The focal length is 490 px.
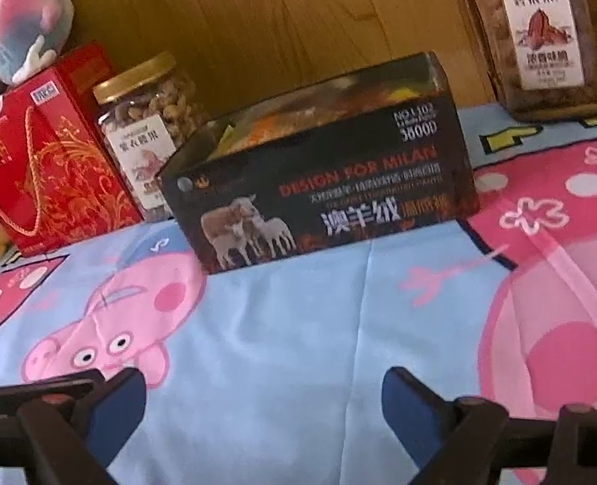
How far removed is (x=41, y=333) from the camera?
37.8cm

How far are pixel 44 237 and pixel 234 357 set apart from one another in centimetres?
38.8

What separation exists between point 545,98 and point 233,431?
361 mm

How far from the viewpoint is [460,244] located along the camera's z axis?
281 millimetres

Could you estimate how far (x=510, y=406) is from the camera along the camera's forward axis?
0.601ft

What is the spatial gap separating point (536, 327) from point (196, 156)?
27.6 centimetres

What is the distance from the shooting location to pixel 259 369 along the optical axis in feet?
0.849

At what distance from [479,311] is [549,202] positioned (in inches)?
3.97

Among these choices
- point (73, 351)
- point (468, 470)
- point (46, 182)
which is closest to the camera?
point (468, 470)

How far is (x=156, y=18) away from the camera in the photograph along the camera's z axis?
0.510 metres

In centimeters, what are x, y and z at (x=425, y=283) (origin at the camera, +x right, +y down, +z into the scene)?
(7.0, 2.2, 26.6)

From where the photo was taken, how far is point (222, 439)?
22.8 cm

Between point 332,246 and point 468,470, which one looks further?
point 332,246

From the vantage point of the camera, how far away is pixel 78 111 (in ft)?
1.449

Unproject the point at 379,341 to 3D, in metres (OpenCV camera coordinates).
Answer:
(0.041, 0.050, 0.245)

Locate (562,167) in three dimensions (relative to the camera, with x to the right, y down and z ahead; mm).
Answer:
(185, -53, 306)

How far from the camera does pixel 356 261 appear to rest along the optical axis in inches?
12.08

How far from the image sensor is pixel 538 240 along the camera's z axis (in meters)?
0.256

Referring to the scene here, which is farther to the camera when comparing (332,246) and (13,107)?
(13,107)

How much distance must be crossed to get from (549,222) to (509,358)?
102 mm

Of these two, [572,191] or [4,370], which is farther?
[4,370]

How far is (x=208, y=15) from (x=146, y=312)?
342 mm

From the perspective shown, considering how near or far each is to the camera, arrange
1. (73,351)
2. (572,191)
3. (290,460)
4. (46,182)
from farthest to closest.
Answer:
(46,182), (73,351), (572,191), (290,460)
